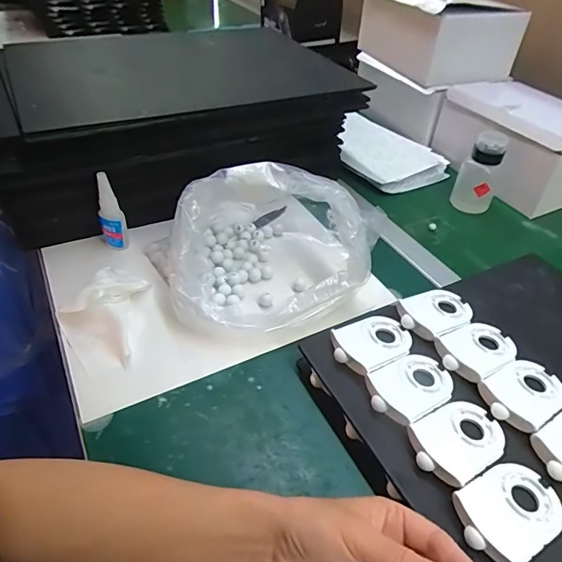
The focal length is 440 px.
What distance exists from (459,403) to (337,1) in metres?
1.12

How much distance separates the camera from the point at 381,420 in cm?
39.7

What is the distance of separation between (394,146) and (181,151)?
0.45 m

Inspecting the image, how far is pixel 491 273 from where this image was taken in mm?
564

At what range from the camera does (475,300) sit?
522 millimetres

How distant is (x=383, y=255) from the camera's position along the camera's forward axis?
2.002ft

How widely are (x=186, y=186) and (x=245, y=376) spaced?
222 mm

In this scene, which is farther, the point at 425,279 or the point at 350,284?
the point at 425,279

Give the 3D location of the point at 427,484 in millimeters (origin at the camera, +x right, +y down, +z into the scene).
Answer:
(118, 165, 358)

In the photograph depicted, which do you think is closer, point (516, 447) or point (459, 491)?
point (459, 491)

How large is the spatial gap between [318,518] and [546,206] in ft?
2.11

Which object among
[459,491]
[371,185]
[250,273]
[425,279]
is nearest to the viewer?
[459,491]

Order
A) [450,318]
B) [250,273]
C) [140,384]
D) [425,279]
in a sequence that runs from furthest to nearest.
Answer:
[425,279], [250,273], [450,318], [140,384]

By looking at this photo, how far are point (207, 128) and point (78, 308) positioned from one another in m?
0.29

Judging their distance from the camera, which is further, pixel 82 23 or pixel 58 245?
pixel 82 23

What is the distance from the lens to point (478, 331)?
47.5 centimetres

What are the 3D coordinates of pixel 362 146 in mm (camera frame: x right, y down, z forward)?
(160, -265, 866)

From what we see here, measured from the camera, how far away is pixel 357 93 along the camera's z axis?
65.8 cm

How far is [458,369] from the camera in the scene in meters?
0.43

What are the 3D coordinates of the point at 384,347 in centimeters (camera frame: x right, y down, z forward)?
(10.6, 6.8, 45.1)

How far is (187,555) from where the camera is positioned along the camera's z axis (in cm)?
30.0

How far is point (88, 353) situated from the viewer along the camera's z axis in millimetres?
463

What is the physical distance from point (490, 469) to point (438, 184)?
549mm
